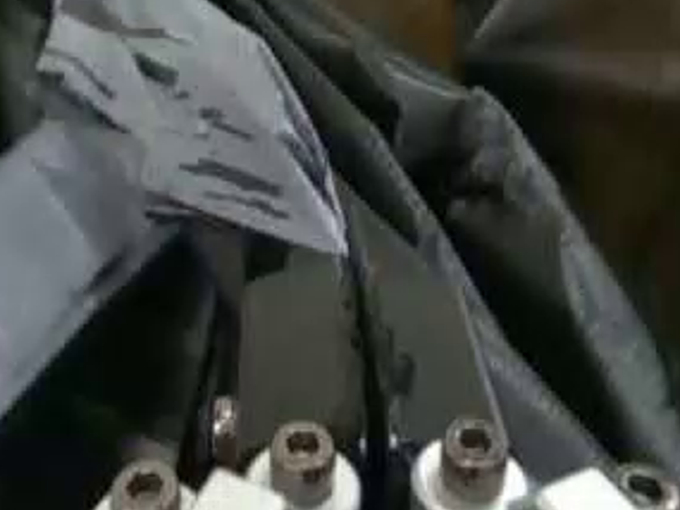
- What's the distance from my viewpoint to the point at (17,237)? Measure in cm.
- 26.3 centimetres.
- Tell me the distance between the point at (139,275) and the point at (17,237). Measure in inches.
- 1.7 inches.
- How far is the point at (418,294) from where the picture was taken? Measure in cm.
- 11.9 centimetres.
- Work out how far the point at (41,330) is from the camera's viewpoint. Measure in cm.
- 25.5 centimetres.
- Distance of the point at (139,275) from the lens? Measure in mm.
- 269 millimetres.
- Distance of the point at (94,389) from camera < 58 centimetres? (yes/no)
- Yes.
